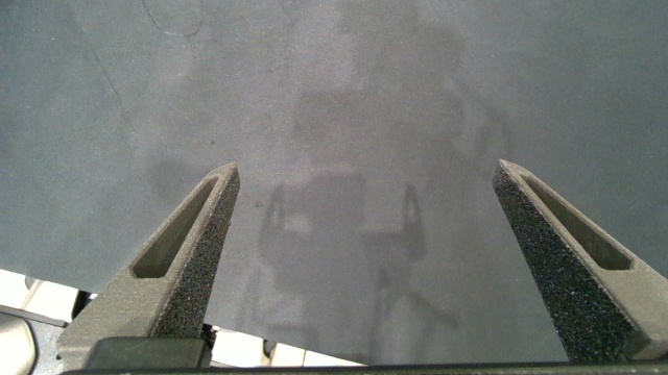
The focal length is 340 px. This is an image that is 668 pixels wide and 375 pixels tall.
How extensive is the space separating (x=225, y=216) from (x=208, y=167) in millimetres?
165

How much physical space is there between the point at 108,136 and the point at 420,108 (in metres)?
0.242

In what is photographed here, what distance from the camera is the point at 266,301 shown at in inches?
10.69

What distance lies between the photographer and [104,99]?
25.6cm

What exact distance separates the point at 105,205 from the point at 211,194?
0.213 metres

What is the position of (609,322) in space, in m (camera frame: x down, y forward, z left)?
(0.029, 0.072, -0.058)

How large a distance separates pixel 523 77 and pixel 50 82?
0.365m

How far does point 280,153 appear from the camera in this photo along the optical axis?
0.865 feet

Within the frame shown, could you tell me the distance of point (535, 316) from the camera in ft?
0.920

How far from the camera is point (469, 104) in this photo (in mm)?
268

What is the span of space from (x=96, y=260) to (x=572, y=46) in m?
0.414

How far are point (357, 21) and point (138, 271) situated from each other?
0.241 metres

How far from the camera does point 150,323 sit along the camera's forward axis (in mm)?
66

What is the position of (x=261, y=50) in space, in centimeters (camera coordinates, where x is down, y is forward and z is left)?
(-10.5, 25.8, 5.9)

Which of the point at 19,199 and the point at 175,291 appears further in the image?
the point at 19,199

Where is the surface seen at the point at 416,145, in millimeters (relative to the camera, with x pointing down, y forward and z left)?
(-34, 268, -62)

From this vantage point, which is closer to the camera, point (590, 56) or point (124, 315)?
point (124, 315)

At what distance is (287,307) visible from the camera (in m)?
0.273

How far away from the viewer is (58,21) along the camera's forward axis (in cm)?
25.1

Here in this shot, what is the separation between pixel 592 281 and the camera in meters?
0.076

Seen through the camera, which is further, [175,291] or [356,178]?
[356,178]
